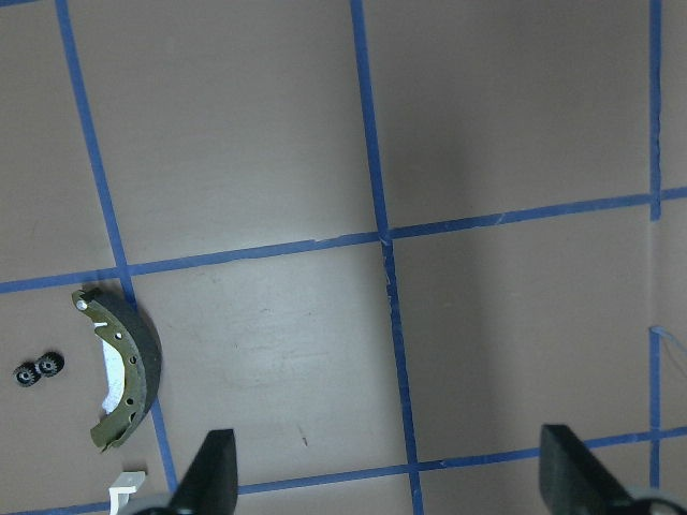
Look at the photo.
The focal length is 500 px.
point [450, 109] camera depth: 425 millimeters
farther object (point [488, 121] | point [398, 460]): point [398, 460]
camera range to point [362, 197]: 440 millimeters
